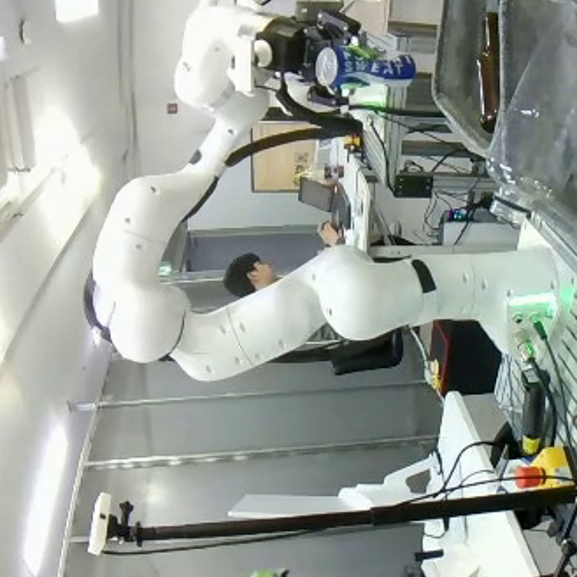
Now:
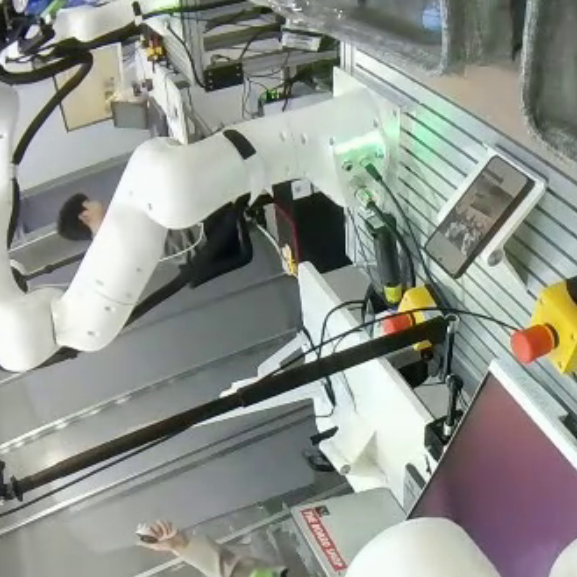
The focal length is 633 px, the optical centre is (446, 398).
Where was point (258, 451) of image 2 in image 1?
[355, 544]
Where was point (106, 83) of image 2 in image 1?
[299, 157]
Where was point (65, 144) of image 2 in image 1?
[248, 203]
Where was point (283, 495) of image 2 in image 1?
out of view
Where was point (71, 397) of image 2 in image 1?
[191, 438]
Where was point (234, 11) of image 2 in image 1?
[435, 122]
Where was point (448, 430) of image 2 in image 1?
out of view
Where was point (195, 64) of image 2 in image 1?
[390, 166]
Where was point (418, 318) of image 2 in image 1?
[551, 482]
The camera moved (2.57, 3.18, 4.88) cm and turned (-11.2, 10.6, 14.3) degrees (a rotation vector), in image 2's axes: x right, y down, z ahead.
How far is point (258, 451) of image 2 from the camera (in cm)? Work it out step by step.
Match in image 1: (355, 544)
Lens distortion: small
Corrected for the turn = (355, 544) rotated by (11.2, -10.6, -14.3) degrees = (261, 455)
Parallax in y = 455 - 451 = 4 px, too small to triangulate
Estimated depth ≈ 343.7 cm
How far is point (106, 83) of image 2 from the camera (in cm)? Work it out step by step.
Match in image 1: (299, 157)
Lens distortion: too large to triangulate
Estimated depth ≈ 237.8 cm
